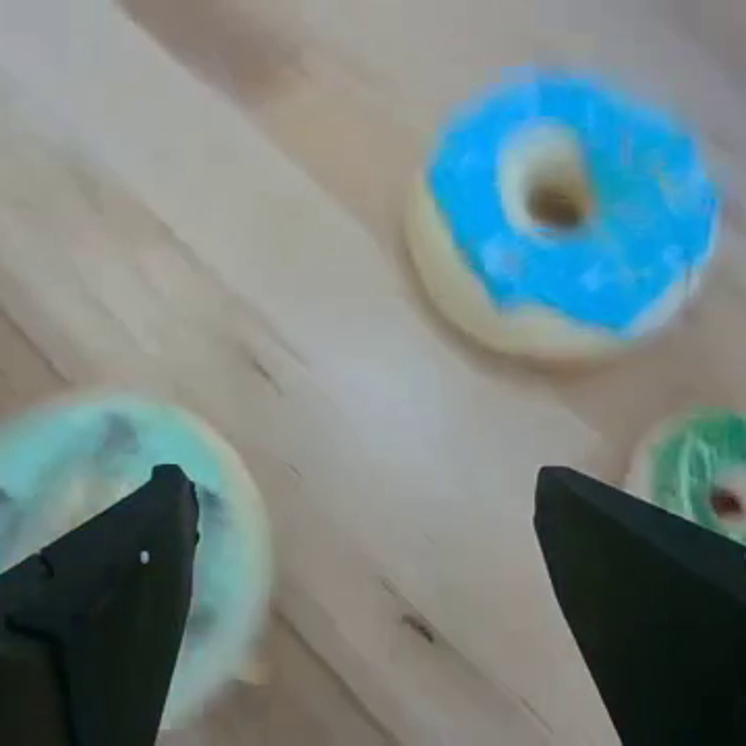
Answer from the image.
To grasp the blue-iced donut at pixel (562, 214), the gripper must open about eight centimetres.
Taking depth into account, the small green donut at pixel (728, 469) and the blue-iced donut at pixel (562, 214) are eight centimetres apart.
Along the camera's viewing axis, the blue-iced donut at pixel (562, 214) is eighteen centimetres out.
